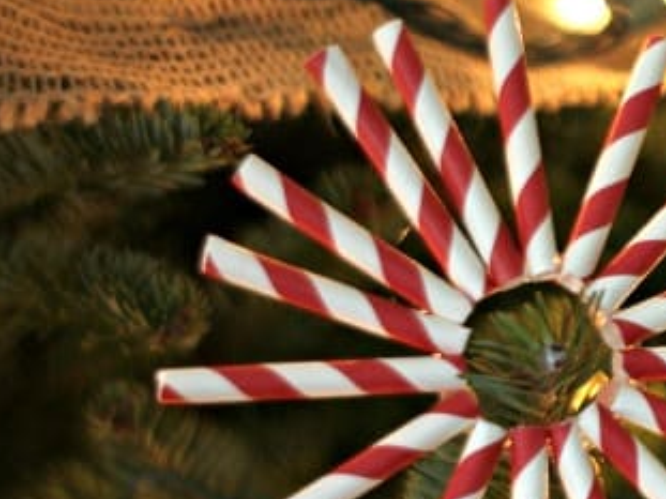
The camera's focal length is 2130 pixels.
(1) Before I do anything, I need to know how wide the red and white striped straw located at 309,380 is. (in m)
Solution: 0.007 m.
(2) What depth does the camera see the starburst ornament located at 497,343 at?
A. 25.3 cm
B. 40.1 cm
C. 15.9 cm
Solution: B
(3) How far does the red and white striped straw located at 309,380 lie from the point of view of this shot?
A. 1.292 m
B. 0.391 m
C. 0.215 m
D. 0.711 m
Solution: B
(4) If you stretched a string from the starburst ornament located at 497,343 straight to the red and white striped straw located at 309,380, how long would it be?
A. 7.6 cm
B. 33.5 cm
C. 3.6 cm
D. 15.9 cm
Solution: C
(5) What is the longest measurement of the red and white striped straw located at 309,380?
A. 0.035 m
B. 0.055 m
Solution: B
